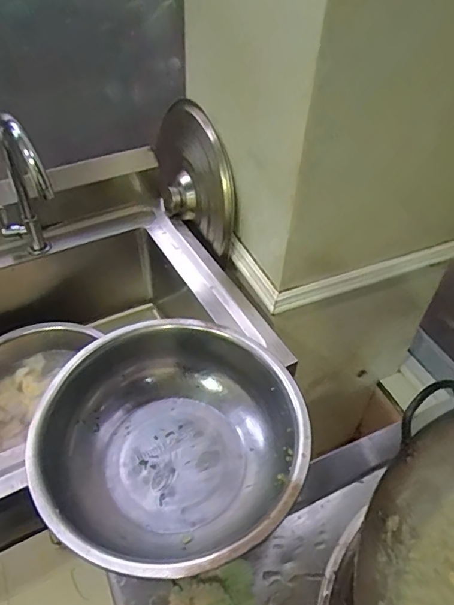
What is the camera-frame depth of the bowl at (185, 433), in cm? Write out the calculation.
Opposite edges: (25, 448), (311, 448)
True size across the view ≈ 37.3 cm
Size in the image = 311 - 25 = 286 px
Focal length ≈ 470 px
Depth = focal length × true size / size in the image = 470 × 37.3 / 286 = 61.3 cm
